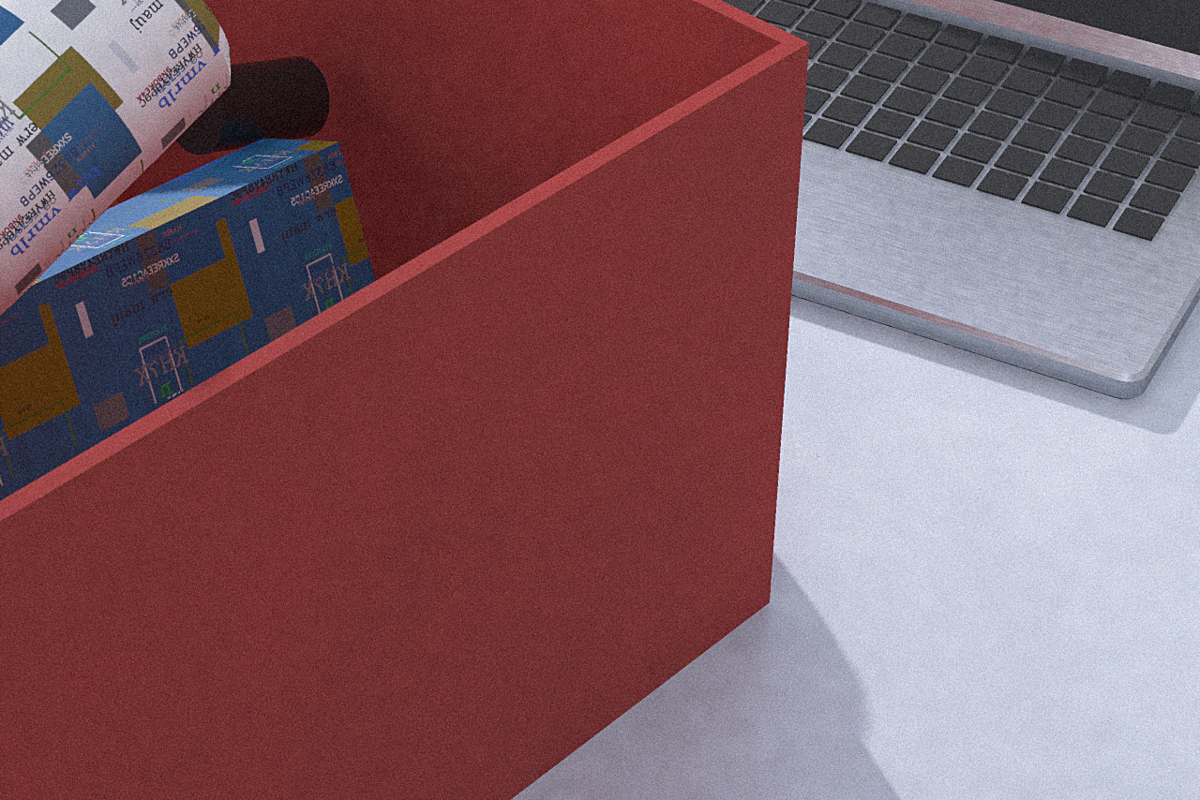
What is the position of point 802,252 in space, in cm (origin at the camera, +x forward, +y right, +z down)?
(106.7, 7.8, -5.7)

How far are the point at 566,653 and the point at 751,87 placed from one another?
0.186 m

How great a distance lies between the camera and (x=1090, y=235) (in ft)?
3.539

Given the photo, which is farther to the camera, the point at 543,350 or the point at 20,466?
the point at 20,466

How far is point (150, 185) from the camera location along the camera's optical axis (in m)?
1.079

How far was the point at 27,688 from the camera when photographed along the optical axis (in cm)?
66.3

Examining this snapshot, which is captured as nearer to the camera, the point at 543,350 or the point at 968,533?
the point at 543,350

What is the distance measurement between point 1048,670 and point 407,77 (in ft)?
0.952

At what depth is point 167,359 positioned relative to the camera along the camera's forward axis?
2.776ft

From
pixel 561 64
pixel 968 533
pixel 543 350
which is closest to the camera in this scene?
pixel 543 350

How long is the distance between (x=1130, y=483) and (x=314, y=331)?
397 mm

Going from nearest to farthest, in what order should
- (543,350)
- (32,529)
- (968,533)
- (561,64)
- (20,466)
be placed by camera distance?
(32,529) → (543,350) → (20,466) → (561,64) → (968,533)

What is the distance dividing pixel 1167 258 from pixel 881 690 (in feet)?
0.848

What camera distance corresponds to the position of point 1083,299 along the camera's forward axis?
1046 millimetres

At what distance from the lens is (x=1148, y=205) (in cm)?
109.3

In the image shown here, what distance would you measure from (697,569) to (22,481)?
0.707ft

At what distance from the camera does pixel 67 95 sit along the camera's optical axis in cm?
73.3

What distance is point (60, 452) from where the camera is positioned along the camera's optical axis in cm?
82.1

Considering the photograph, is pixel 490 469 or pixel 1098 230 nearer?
pixel 490 469

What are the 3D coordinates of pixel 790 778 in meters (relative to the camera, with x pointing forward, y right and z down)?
(0.869, 0.060, 0.119)

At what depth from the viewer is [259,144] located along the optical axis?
906 mm

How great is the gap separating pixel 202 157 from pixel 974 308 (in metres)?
0.297

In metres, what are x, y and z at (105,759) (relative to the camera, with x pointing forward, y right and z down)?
(0.698, -0.125, 0.091)
